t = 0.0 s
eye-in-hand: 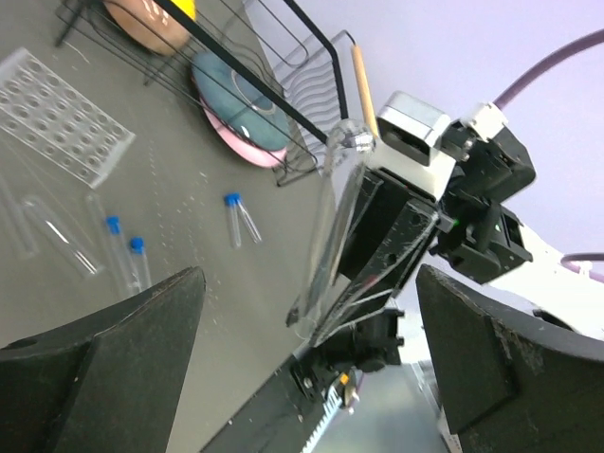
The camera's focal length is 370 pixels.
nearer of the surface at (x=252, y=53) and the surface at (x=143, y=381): surface at (x=143, y=381)
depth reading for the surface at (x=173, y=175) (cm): 52
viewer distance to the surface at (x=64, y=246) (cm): 38
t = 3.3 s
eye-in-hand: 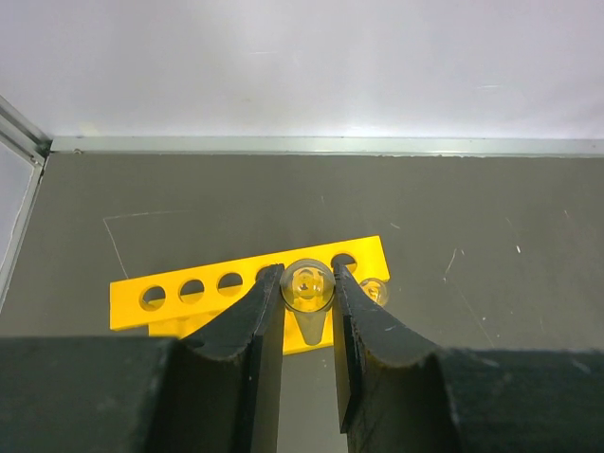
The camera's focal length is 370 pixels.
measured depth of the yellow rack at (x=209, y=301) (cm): 30
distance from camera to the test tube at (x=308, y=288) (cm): 13
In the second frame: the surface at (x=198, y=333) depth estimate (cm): 8
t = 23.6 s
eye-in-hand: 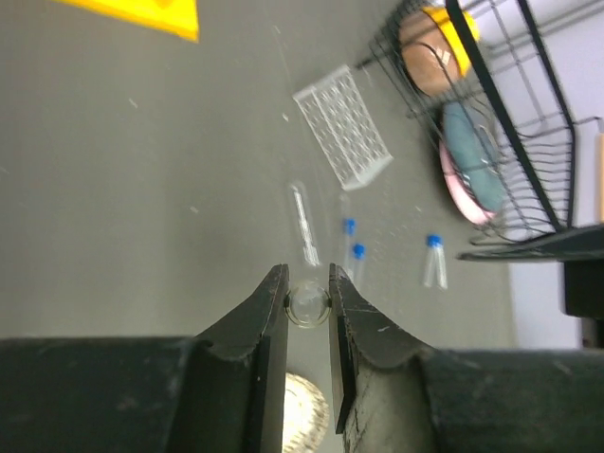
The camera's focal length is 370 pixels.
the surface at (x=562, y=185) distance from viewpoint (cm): 67
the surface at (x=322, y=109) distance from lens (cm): 46
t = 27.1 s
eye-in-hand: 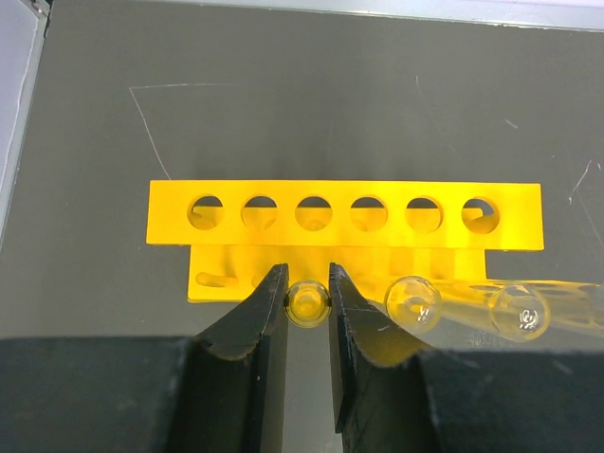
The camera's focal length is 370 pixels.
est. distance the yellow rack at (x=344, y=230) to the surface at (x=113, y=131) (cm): 24
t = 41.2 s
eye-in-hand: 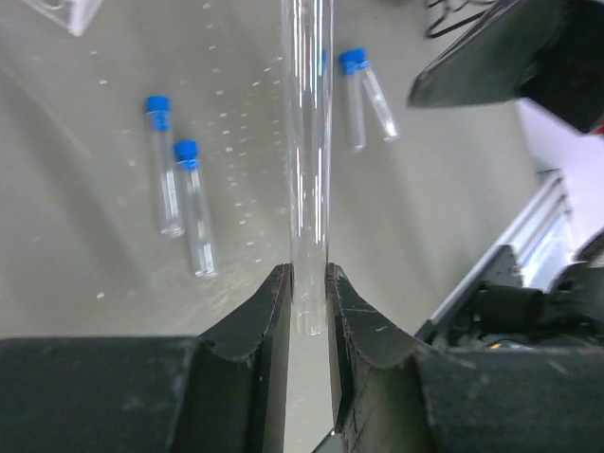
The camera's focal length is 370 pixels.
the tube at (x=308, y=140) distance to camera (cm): 11
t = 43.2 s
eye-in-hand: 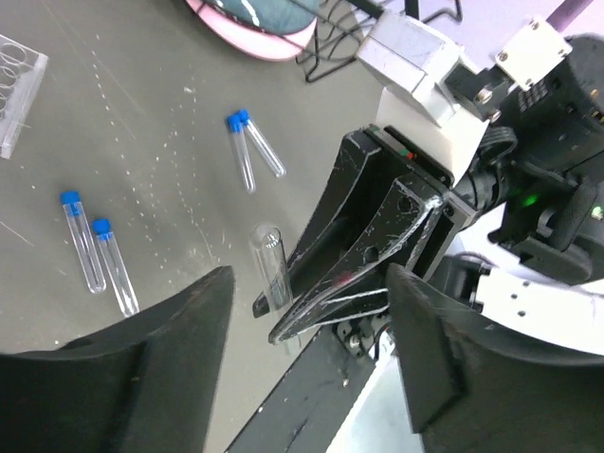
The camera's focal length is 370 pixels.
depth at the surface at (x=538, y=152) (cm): 20
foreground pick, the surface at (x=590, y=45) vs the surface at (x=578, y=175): surface at (x=590, y=45)
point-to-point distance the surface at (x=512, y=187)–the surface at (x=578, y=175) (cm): 3
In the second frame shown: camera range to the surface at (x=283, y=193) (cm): 43
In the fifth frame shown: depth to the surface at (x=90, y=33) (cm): 21
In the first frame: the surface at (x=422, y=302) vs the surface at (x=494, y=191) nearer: surface at (x=422, y=302)
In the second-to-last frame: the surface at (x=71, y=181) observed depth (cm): 20
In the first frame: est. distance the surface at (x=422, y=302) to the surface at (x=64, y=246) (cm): 38
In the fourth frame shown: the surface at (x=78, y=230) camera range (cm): 31
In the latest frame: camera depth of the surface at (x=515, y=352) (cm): 6
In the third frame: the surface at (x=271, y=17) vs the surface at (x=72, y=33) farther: surface at (x=271, y=17)
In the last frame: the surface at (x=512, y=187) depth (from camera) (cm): 23
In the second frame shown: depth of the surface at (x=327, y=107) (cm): 43
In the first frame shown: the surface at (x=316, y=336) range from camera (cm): 26
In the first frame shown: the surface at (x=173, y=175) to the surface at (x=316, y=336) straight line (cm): 36
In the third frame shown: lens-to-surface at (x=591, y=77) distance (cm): 73
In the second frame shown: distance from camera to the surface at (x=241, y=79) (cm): 39
